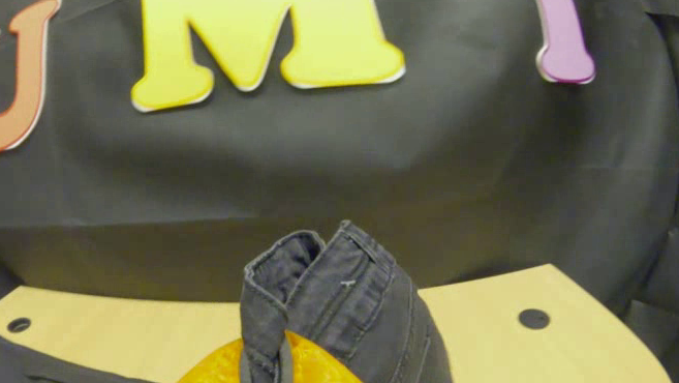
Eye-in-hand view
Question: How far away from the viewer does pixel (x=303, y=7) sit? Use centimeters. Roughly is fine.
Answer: 38 cm

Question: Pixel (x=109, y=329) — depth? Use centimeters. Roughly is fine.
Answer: 41 cm

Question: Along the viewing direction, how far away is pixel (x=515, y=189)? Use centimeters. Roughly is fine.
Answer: 52 cm

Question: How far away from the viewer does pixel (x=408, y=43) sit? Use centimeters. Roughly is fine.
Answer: 42 cm

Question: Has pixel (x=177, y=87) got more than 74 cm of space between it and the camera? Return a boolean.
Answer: False

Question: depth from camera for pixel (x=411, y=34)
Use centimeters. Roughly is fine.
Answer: 41 cm

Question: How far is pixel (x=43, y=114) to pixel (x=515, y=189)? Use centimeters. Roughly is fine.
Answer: 82 cm

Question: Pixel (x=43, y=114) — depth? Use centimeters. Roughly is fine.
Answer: 37 cm

